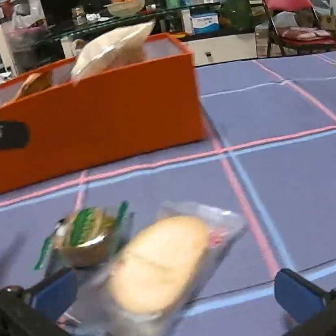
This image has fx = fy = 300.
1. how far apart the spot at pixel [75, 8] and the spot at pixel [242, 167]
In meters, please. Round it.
That's roughly 1.55 m.
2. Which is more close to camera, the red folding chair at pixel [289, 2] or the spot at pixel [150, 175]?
The closer one is the spot at pixel [150, 175].
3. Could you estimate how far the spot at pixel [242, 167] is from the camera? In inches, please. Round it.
Around 11 in.
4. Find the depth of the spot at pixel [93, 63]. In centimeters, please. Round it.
I'd estimate 28 cm.
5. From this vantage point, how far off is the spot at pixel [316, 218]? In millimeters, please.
The spot at pixel [316, 218] sits about 212 mm away.
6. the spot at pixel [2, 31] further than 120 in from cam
No
